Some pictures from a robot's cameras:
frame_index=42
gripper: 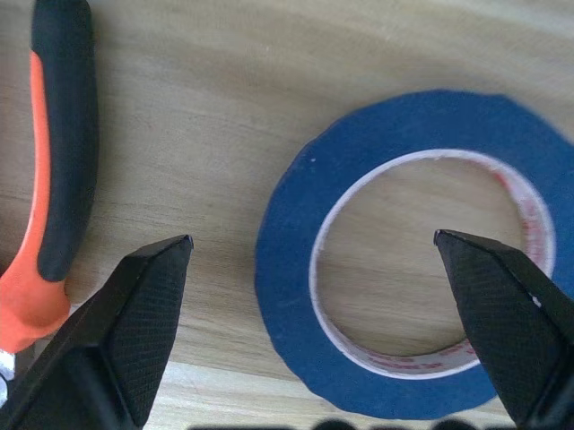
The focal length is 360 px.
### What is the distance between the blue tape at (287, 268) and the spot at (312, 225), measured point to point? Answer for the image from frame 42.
About 1.7 centimetres.

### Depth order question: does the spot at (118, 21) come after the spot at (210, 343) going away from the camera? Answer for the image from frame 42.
no

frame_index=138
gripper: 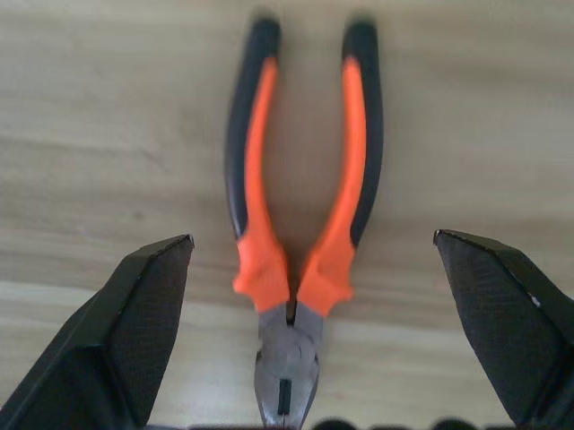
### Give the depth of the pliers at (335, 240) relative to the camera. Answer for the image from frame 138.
Approximately 12.5 centimetres.

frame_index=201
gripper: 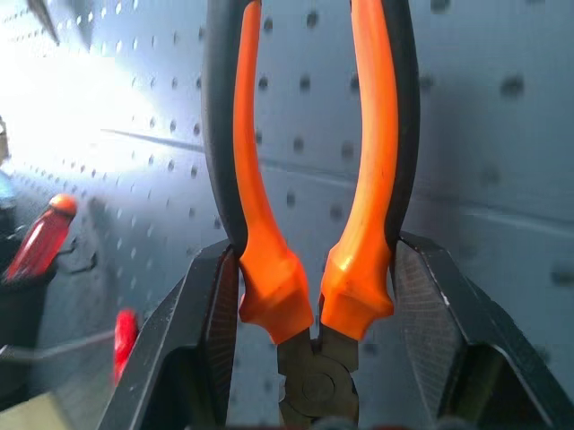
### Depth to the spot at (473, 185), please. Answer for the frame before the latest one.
I'd say 13.7 centimetres.

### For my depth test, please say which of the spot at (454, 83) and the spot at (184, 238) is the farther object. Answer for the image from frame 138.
The spot at (454, 83) sits farther back.

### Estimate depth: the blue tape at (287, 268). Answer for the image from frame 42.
12.3 centimetres or so.

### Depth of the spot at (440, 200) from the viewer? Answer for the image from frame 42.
About 12.8 centimetres from the camera.

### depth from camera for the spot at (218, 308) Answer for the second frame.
I'd estimate 15.0 centimetres.

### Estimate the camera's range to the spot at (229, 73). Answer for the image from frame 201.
7.3 centimetres, roughly.

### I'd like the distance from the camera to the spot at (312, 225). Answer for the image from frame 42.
It's about 12.1 centimetres away.

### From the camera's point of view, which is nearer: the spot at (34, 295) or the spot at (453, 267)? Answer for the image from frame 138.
The spot at (453, 267), I think.

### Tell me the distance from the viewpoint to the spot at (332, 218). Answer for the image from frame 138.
12.7 centimetres, roughly.

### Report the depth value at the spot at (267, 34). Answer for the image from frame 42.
About 11.5 centimetres.

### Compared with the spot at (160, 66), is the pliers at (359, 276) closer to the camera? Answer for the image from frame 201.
yes

